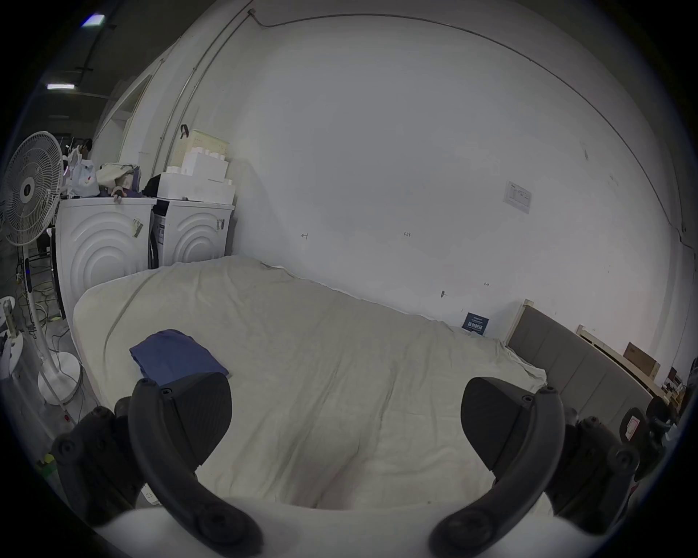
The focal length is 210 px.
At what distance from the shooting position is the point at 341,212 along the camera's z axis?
4.155 feet

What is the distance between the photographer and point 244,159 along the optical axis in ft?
4.38

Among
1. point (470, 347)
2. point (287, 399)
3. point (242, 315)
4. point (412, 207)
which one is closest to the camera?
point (287, 399)

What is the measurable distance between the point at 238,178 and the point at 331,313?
1.34m

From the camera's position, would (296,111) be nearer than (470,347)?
No

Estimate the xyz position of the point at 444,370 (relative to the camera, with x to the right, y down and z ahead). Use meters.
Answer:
(0.358, 0.342, 0.677)

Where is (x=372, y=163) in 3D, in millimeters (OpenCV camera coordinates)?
(145, -734, 1164)

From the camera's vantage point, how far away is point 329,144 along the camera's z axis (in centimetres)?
119.1

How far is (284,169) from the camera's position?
4.230 ft

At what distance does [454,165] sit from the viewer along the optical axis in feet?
3.46

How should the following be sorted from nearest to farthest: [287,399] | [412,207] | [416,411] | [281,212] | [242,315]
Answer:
[287,399] < [416,411] < [242,315] < [412,207] < [281,212]

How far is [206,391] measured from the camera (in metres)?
0.06

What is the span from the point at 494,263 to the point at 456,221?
383 millimetres

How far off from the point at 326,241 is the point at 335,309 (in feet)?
1.75

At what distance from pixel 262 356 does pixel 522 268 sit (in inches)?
60.63

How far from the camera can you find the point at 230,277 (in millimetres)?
923

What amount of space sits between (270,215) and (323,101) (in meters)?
0.95

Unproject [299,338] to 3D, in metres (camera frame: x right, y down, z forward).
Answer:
(-0.166, 0.194, 0.651)

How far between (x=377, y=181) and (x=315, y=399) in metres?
1.20

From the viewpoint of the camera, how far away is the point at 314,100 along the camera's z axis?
1133 millimetres

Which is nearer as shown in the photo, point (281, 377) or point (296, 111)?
point (281, 377)

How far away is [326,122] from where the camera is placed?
1.16m

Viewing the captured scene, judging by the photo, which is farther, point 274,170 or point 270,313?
point 274,170
